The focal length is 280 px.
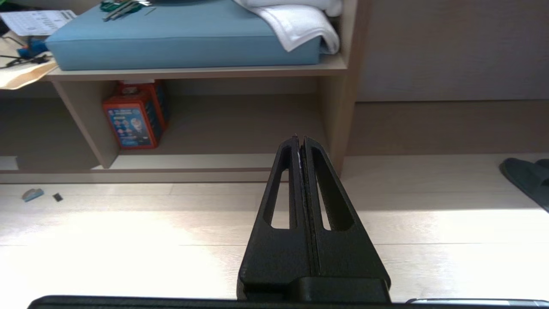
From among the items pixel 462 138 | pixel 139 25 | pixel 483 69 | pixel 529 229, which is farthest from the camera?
pixel 483 69

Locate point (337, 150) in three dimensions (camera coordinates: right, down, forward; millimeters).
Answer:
(198, -20, 906)

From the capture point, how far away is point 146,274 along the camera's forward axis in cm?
75.9

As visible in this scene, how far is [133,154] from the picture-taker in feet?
3.334

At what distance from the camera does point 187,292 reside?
28.10 inches

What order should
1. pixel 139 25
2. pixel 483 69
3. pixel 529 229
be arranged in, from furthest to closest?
pixel 483 69 → pixel 529 229 → pixel 139 25

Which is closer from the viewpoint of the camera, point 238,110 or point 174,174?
point 174,174

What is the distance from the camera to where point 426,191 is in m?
0.959

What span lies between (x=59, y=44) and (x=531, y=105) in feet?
6.108

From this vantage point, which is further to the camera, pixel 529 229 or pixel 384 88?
pixel 384 88

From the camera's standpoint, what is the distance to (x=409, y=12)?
1.115m

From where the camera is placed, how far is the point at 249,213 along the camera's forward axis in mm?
907

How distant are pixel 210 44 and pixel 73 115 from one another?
0.474 metres

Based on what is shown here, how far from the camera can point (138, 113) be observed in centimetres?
94.3

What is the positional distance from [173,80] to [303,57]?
769 millimetres

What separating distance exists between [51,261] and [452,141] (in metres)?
1.464

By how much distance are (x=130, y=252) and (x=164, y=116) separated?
1.791 feet

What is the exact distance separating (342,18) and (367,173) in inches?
21.20

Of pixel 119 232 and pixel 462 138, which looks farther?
pixel 462 138

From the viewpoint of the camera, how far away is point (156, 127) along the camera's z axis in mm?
1035

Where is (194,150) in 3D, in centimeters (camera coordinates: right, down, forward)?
(-30.5, -2.2, 102.8)

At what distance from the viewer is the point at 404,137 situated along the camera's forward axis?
117.1 centimetres

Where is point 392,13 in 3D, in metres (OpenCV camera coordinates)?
(0.466, -0.578, 1.118)
